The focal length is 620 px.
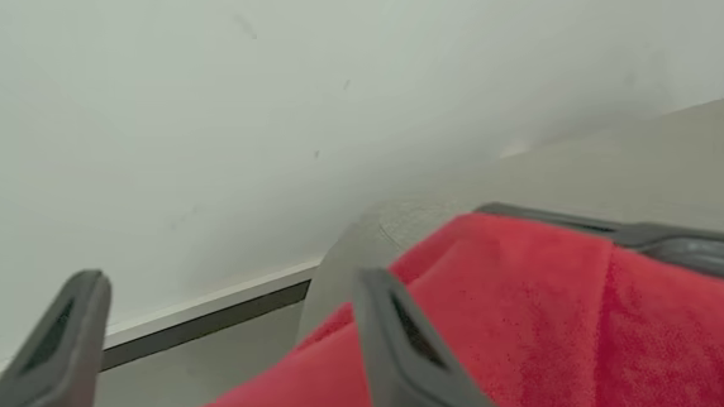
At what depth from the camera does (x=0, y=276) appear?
0.602m

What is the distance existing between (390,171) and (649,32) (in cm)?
63.3

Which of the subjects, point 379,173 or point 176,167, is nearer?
point 176,167

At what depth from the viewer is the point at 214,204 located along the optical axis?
76.7cm

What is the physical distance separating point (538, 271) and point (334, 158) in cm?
76.0

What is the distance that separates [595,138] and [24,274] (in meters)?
0.658

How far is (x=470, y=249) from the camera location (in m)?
0.132

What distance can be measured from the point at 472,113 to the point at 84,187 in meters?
0.637

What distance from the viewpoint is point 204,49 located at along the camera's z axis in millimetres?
650

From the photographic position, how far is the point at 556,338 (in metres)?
0.121

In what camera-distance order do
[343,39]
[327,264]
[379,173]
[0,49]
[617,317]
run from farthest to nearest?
[379,173] → [343,39] → [327,264] → [0,49] → [617,317]

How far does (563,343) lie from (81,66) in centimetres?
55.8

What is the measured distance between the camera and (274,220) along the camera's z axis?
85.9 cm

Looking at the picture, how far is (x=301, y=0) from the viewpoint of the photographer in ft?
2.327

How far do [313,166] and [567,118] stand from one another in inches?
23.80

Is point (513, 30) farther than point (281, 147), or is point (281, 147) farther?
point (513, 30)

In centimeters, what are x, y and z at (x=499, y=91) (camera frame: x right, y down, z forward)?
(21.0, -17.6, 106.4)

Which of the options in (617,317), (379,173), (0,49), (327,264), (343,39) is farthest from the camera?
(379,173)

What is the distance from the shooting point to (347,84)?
0.823 m

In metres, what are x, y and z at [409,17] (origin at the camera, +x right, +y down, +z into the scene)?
(0.057, -0.239, 0.843)

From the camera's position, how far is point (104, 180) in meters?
0.638

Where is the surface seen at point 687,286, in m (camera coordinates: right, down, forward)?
(0.057, 0.015, 0.124)

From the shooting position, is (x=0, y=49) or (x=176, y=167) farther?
(x=176, y=167)
